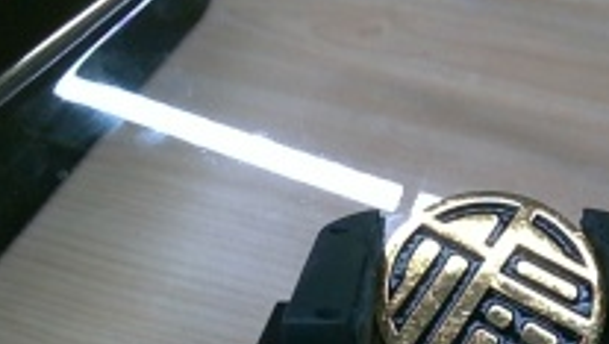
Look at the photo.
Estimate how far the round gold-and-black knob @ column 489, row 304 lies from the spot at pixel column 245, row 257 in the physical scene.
approx. 12.4 centimeters
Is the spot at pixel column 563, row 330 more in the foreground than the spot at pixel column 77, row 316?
yes
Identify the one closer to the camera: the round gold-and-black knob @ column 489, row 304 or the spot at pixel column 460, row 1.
the round gold-and-black knob @ column 489, row 304
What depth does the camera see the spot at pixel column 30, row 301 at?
approx. 20.8 centimeters
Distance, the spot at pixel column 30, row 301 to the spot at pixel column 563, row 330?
approx. 17.3 centimeters
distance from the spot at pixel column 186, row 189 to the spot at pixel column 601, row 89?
approx. 14.6 centimeters
